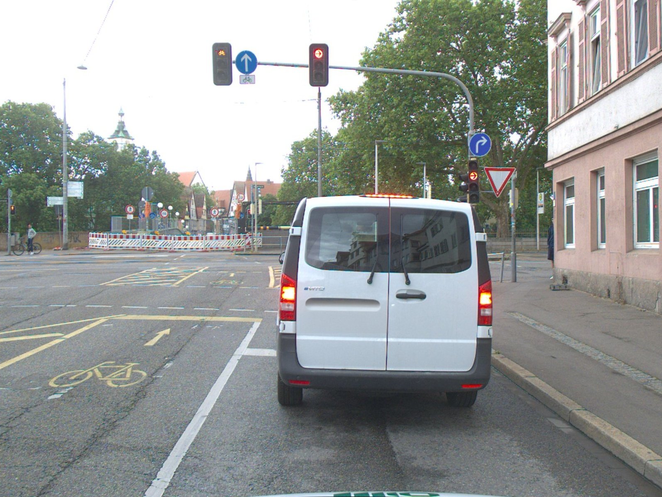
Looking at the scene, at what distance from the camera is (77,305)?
13.6 m

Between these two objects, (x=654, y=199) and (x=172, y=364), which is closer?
(x=172, y=364)

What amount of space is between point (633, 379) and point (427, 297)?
129 inches

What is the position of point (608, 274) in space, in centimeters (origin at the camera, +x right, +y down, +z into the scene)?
(631, 56, 1501)

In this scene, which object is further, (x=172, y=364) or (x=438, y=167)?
(x=438, y=167)

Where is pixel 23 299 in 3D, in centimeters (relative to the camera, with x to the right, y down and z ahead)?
(-680, 107, 1503)

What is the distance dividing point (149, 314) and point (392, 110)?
3546 cm

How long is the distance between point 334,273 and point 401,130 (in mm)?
37734

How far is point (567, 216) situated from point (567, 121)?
104 inches

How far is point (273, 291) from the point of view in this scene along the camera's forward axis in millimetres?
17106

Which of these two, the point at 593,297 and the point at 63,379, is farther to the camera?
the point at 593,297

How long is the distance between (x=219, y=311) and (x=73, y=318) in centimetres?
267

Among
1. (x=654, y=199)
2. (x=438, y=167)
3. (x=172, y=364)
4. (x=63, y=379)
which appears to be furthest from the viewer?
(x=438, y=167)

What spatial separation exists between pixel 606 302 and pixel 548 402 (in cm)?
844

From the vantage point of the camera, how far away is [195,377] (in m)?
7.35

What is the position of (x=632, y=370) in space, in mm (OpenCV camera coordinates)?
(3564, 1373, 7819)

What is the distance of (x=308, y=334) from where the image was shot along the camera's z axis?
5.45 meters

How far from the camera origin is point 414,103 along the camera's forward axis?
41484 mm

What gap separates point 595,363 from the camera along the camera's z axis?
8.03 m

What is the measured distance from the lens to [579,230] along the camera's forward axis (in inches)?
671

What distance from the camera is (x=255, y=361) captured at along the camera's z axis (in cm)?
827

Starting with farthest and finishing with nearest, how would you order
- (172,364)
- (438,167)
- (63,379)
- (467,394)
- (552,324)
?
1. (438,167)
2. (552,324)
3. (172,364)
4. (63,379)
5. (467,394)

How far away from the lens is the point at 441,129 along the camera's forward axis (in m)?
40.9
